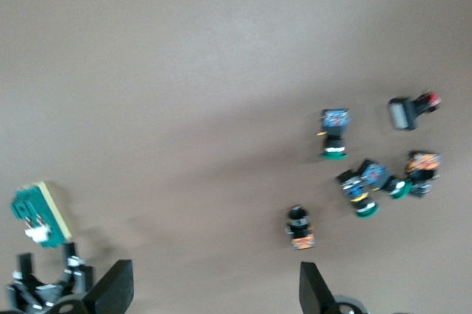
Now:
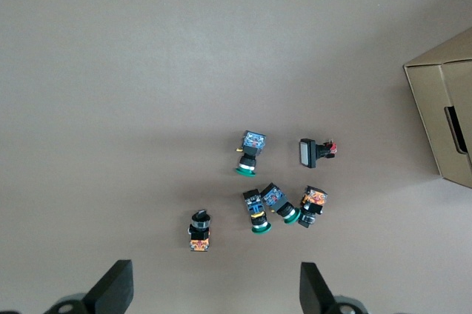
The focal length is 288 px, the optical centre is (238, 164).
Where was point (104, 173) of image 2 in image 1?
[190, 193]
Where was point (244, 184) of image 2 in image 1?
[335, 167]
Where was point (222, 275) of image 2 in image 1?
[334, 268]
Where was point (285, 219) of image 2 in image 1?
[392, 195]
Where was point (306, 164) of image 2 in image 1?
[403, 127]
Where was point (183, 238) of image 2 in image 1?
[283, 239]
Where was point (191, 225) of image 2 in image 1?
[288, 224]
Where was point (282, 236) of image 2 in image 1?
[393, 214]
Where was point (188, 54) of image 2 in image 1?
[239, 47]
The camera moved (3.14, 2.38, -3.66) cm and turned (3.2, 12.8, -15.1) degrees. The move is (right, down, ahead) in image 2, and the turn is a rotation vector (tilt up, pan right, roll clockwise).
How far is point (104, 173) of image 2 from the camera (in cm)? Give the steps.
In image 1: (190, 193)
Lens distortion: small
Corrected for the turn = (190, 193) rotated by (-3.2, -12.8, 15.1) degrees = (112, 188)
Shift in y = 188 - 173 = 15 px
Pixels from centre = 188 - 164 = 24 px
Depth = (focal length × move down - pixels from centre × move ahead) / shift = (288 × 2.38 - 24 × (-3.66)) / 15 = (685.44 - (-87.84)) / 15 = 773.28 / 15 = 51.6 cm
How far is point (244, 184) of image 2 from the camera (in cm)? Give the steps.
In image 1: (335, 167)
Lens distortion: small
Corrected for the turn = (335, 167) rotated by (-3.2, -12.8, 15.1) degrees = (262, 198)
Shift in x = 262 - 244 = 18 px
Pixels from centre = 262 - 238 = 24 px
Depth = (focal length × move right - pixels from centre × move ahead) / shift = (288 × 3.14 - 24 × (-3.66)) / 18 = (904.32 - (-87.84)) / 18 = 992.16 / 18 = 55.1 cm
